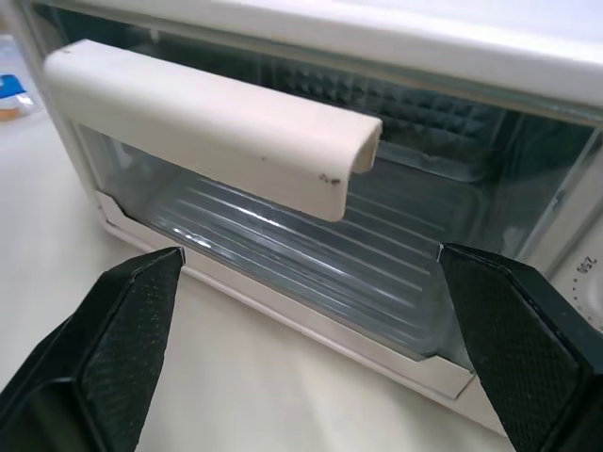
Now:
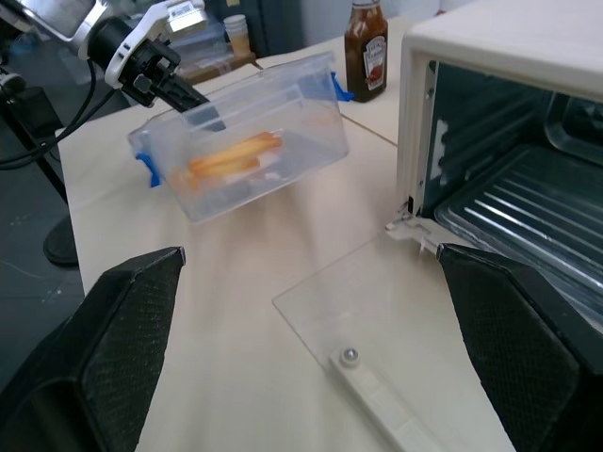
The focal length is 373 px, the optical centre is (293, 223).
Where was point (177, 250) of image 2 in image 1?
on the gripper
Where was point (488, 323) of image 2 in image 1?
on the gripper
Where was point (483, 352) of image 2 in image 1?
on the gripper
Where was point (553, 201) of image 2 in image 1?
hidden
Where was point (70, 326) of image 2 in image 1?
on the gripper
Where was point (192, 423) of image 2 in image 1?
out of view
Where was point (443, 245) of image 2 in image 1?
on the gripper
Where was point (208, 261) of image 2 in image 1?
out of view
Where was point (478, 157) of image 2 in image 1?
hidden
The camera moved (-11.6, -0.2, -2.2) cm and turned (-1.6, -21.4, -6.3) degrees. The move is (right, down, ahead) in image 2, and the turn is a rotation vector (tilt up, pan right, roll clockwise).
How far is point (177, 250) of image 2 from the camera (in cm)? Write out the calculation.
Match in image 1: it moves with the camera, so can't triangulate
Depth by eye ≈ 9.4 cm
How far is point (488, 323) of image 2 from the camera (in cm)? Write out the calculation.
Match in image 1: it moves with the camera, so can't triangulate
Depth by eye ≈ 7.7 cm
